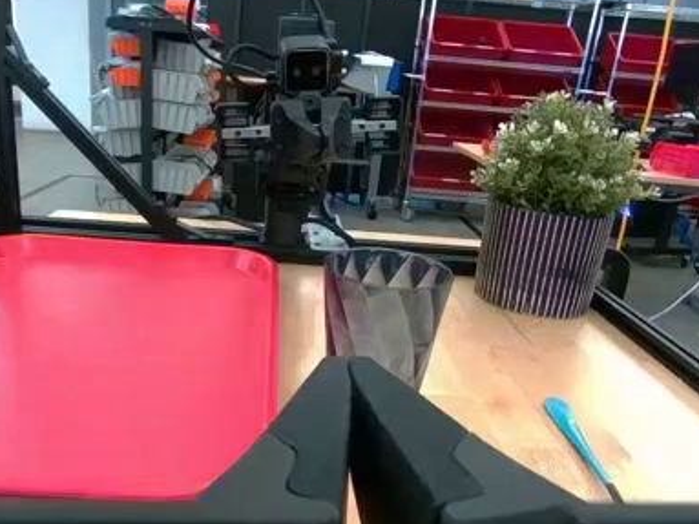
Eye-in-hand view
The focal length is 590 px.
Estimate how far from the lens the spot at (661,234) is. Close to 388.7 centimetres.
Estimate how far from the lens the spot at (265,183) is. Close to 71.6 centimetres.
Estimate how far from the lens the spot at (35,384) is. Close to 40.5 centimetres.
